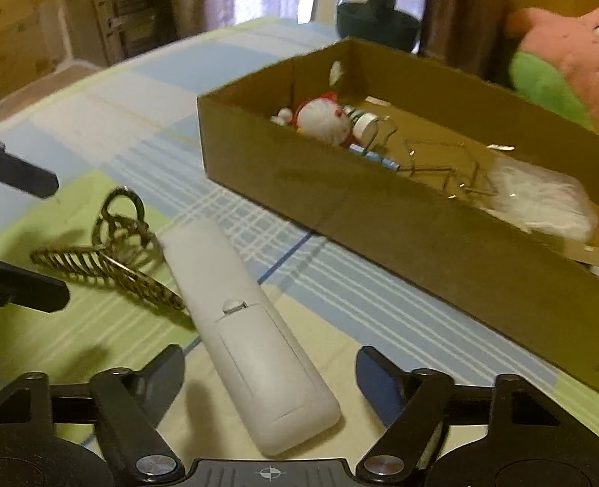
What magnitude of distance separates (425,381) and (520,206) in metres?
0.203

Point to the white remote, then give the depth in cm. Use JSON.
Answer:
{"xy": [252, 337], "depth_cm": 16.5}

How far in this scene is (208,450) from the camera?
14.2 cm

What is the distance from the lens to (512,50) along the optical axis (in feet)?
1.312

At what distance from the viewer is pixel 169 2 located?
5.873 feet

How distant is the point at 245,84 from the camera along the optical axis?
0.260 m

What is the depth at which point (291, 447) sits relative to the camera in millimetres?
141

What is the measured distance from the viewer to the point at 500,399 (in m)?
0.074

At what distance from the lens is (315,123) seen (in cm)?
26.3

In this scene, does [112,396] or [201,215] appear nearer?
[112,396]

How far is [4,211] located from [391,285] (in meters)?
0.282

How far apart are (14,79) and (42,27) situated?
22.5 cm

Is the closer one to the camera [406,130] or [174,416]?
[174,416]

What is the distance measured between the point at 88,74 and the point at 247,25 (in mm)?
885

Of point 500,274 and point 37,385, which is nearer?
point 37,385

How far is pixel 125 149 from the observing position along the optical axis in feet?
0.971

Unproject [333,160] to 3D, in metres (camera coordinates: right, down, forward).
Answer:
(0.018, -0.042, 0.195)

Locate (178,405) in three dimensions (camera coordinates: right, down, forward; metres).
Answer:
(-0.053, 0.071, 0.156)
